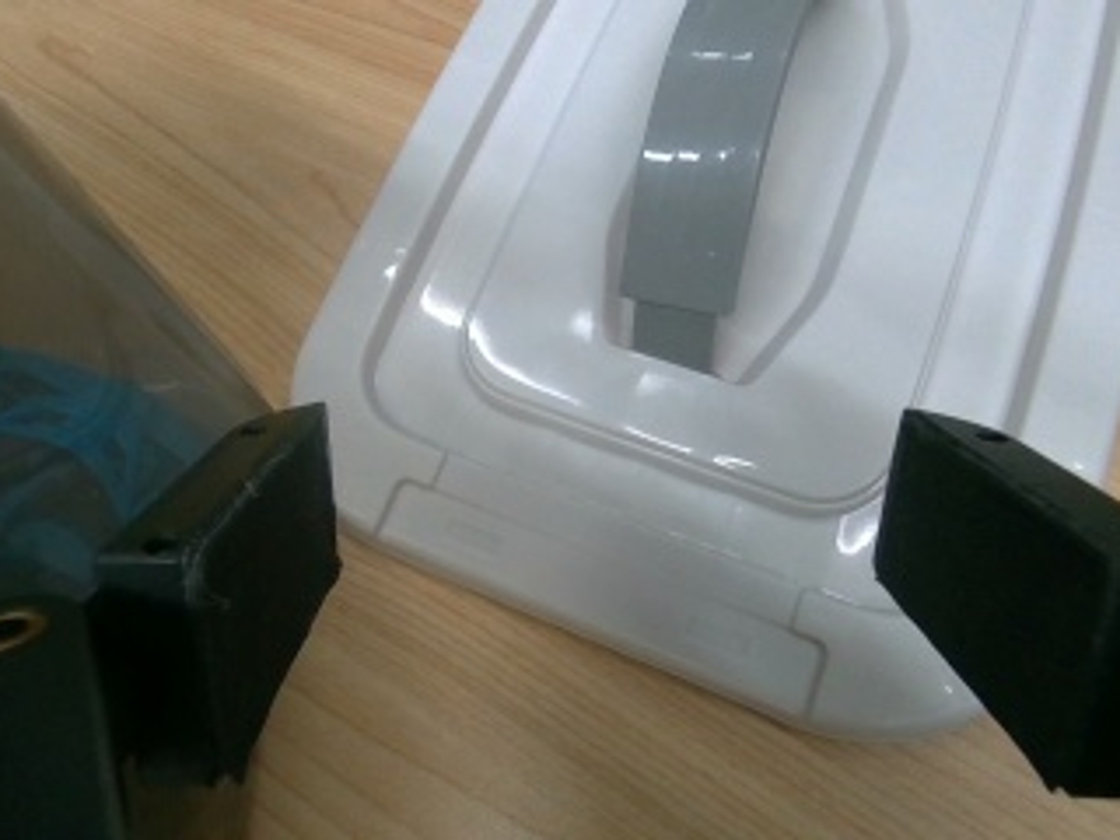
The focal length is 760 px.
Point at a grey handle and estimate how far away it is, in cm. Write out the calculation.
Pixel: (708, 173)
Edges: (639, 157), (758, 187)
Span in the image = sqrt((758 - 639)^2 + (187 - 157)^2) = 123 px
Actual span: about 2.4 cm
Distance = focal length * actual span / span in the image = 760 * 2.4 / 123 = 14.8 cm
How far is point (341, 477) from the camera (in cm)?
16.9
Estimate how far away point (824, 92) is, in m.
0.188
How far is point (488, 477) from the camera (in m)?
0.166
